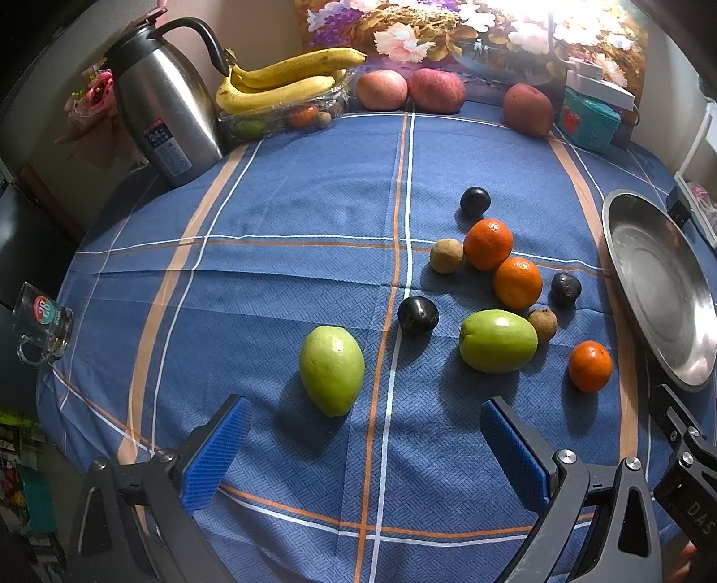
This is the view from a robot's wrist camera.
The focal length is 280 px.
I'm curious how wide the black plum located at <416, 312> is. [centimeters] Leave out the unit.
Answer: 2.5
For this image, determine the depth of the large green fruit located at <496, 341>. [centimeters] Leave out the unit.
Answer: 13.8
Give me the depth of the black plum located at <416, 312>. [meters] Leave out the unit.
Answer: 0.166
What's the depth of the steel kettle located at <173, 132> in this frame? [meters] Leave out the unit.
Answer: 0.226
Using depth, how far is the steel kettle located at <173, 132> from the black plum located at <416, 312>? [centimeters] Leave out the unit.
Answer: 35.9
